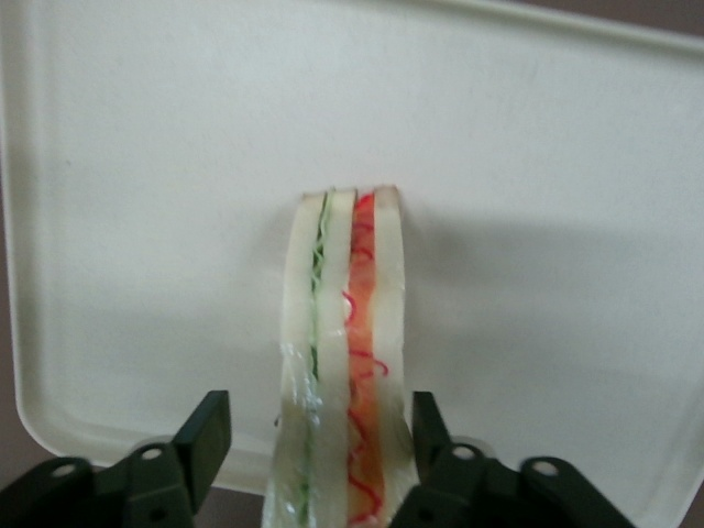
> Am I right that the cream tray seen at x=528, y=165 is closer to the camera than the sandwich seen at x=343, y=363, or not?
no
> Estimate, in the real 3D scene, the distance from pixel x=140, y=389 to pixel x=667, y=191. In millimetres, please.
288mm
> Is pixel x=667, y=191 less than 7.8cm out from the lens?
no
